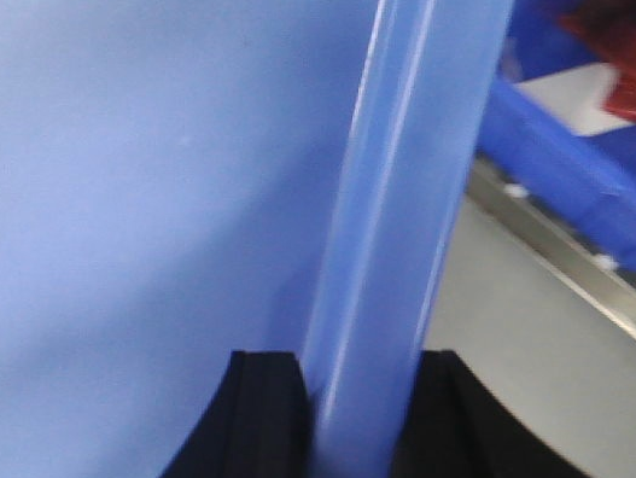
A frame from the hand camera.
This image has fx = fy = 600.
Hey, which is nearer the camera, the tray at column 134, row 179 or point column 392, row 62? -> Point column 392, row 62
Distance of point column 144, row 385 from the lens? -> 18.2 cm
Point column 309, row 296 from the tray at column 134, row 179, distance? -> 6.6 cm
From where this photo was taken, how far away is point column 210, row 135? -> 18.2 cm
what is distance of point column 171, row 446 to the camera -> 17.9 cm
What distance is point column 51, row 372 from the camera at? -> 18.4 cm
